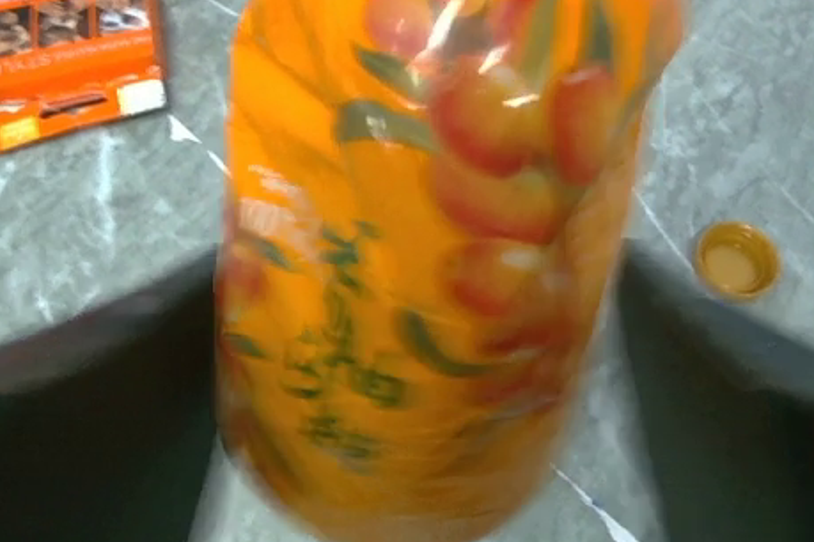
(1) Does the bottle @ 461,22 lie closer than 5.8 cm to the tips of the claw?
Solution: No
